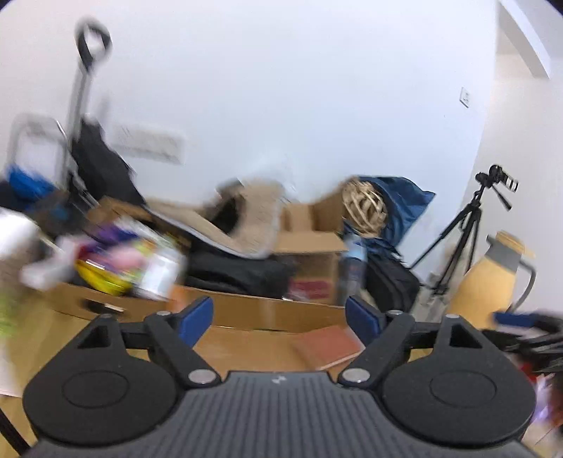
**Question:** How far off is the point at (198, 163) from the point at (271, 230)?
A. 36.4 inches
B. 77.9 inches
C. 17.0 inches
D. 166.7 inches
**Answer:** C. 17.0 inches

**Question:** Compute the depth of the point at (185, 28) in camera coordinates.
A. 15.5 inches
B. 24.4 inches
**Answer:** B. 24.4 inches

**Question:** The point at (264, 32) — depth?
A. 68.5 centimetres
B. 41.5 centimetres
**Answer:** A. 68.5 centimetres

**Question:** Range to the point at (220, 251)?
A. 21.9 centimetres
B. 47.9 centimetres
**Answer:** B. 47.9 centimetres

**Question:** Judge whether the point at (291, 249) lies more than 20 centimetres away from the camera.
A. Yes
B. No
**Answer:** A. Yes

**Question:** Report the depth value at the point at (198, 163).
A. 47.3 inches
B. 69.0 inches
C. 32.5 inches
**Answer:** C. 32.5 inches

